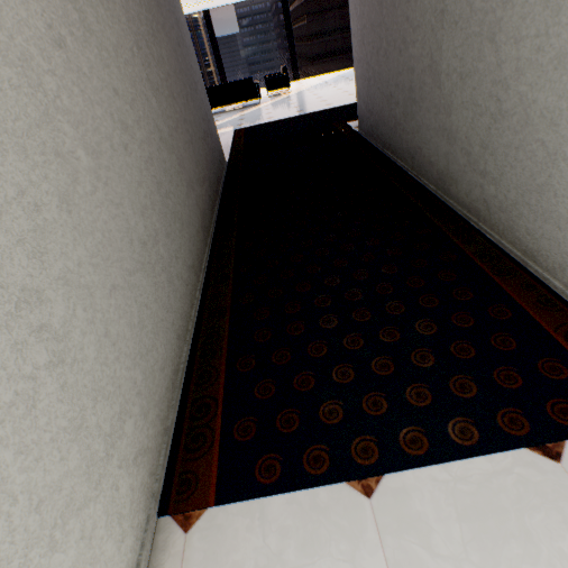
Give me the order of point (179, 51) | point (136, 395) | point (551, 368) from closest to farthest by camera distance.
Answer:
point (136, 395) < point (551, 368) < point (179, 51)

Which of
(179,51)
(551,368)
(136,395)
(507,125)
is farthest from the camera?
(179,51)

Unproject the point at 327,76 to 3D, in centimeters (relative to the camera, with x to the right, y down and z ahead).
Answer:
(172, -823, 1418)

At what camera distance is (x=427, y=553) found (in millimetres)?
1246

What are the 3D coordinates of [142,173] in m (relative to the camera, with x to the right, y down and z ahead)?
(-0.86, -0.68, 2.20)

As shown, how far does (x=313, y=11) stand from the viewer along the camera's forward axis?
194 feet

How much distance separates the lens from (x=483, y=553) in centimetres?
122

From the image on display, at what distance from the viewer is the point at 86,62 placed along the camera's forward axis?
1780 millimetres

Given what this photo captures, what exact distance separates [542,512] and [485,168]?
220 centimetres

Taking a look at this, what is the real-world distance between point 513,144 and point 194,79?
4.01 metres

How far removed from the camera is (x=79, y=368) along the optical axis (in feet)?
4.11

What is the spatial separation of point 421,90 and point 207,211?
2404mm

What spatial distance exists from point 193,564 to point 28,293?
1147mm

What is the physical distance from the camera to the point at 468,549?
123cm

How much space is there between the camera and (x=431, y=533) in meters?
1.29

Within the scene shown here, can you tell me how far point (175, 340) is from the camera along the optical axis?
2.18m

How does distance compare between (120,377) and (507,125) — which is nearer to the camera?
(120,377)

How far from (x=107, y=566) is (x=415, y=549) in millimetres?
1045

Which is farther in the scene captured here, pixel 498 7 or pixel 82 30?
pixel 498 7

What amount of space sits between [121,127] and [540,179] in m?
2.43

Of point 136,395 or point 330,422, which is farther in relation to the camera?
point 330,422

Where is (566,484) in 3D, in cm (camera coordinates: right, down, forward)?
(105, 75, 133)

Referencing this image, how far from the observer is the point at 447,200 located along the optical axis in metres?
3.29
